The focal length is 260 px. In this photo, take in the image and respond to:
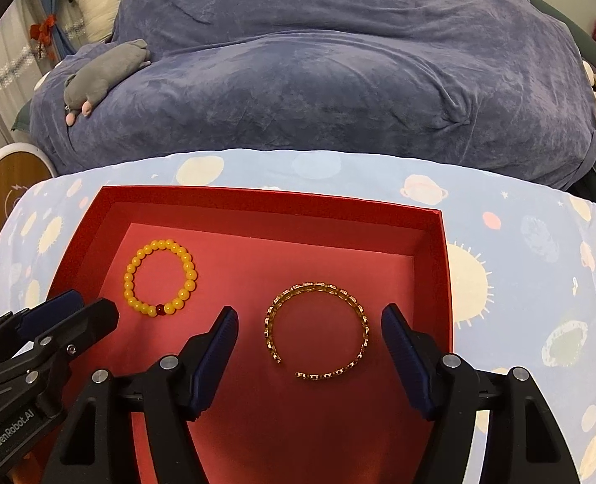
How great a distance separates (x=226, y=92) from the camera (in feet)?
1.816

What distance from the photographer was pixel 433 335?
0.342 ft

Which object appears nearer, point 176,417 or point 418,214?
point 176,417

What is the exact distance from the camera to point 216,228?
18.2 cm

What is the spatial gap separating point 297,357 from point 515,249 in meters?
0.186

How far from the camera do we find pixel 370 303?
0.483 feet

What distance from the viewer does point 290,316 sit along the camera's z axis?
0.148 meters

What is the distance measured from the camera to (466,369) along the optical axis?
6.4cm

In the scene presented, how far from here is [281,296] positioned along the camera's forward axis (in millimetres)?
152

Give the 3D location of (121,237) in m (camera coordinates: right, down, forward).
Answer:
(-0.158, -0.004, 0.193)

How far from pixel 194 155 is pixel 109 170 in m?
0.151

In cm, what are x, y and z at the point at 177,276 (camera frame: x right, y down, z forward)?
(-8.6, 2.4, 17.1)

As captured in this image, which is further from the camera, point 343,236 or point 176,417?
point 343,236

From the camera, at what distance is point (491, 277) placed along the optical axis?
0.479 ft

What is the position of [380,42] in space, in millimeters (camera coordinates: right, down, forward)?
(228, -576, 552)

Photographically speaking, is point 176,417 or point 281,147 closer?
point 176,417

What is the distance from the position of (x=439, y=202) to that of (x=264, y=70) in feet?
1.837

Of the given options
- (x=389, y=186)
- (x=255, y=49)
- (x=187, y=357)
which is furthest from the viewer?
(x=255, y=49)

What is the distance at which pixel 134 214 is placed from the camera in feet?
0.627

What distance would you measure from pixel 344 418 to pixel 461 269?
0.405 feet

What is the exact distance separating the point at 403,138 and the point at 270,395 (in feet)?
2.135

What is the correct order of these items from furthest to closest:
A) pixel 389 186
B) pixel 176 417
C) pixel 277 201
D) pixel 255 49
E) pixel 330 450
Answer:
1. pixel 255 49
2. pixel 389 186
3. pixel 277 201
4. pixel 330 450
5. pixel 176 417

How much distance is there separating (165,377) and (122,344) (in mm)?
122
